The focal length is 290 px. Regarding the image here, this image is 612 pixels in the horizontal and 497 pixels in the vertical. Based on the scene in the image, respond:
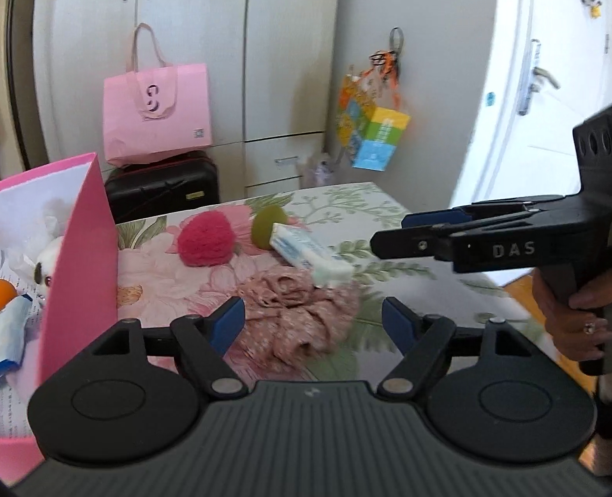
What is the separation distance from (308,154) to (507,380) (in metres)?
1.169

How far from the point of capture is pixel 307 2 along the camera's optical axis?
73.0 centimetres

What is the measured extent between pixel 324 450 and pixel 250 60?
3.313ft

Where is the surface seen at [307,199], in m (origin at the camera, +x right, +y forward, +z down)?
(0.002, 0.405, -0.070)

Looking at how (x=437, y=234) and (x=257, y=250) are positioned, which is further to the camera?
(x=257, y=250)

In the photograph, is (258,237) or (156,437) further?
(258,237)

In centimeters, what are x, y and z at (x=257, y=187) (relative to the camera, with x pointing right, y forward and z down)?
(-19.2, 111.9, -24.2)

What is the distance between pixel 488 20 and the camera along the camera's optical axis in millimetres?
378

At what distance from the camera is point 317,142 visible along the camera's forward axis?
1130 millimetres

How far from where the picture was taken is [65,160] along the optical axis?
0.217 metres

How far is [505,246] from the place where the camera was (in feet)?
0.357

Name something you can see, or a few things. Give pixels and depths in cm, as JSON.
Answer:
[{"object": "open pink box", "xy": [79, 243], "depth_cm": 15.7}, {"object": "floral-cloth table", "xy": [385, 204], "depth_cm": 41.6}, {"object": "red fuzzy ball", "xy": [206, 238], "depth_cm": 26.9}, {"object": "crumpled pink floral fabric", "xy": [295, 316], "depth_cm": 21.2}]

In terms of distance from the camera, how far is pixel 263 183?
3.684 feet

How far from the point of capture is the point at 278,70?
86.1 cm

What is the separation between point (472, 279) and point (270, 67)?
903 millimetres

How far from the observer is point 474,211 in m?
0.191

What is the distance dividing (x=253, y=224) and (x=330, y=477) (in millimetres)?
280

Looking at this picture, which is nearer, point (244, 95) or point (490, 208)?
point (490, 208)
